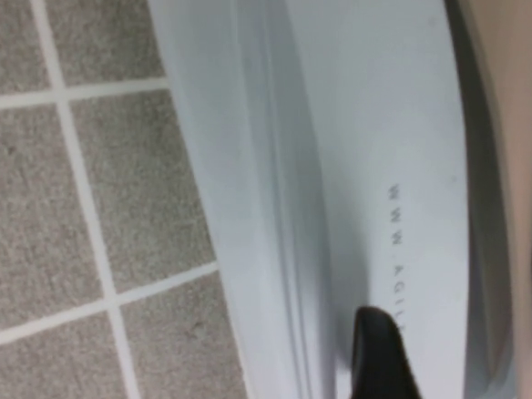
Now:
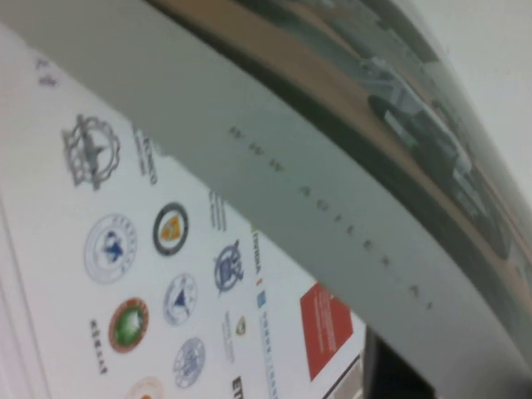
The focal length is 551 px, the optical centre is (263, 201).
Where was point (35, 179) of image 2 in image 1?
[429, 88]
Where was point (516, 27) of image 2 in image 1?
out of view
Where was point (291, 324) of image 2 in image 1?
out of view
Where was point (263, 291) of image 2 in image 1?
out of view
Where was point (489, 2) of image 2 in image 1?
out of view
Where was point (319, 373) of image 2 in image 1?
out of view
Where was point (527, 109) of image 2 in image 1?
out of view
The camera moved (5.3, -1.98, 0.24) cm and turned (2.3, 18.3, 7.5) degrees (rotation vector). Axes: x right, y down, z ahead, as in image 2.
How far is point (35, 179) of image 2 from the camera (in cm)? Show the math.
In image 1: (429, 88)
Lens distortion: small
With the camera's turn undone = (429, 88) rotated by (-2.3, -18.3, -7.5) degrees = (234, 106)
Parallax in x = 234 − 35 = 199 px
Pixels from centre = 234 − 263 = -29 px
Depth = (focal length × move right − pixels from centre × move ahead) ÷ parallax = (551 × 5.3 − (-29) × 0.24) ÷ 199 = (2920.3 − (-6.96)) ÷ 199 = 2927.26 ÷ 199 = 14.7 cm
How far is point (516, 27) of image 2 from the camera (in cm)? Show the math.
In image 1: out of view, so can't triangulate
Estimated depth ≈ 32.3 cm
